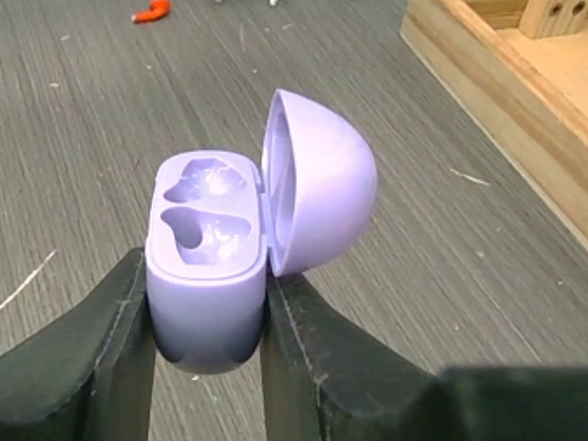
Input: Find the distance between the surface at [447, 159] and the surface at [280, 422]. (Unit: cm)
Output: 35.5
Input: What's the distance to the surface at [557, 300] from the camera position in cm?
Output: 36.8
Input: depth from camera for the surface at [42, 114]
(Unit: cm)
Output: 40.9
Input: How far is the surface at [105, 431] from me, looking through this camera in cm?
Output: 8.1
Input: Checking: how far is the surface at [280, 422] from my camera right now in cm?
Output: 9.7
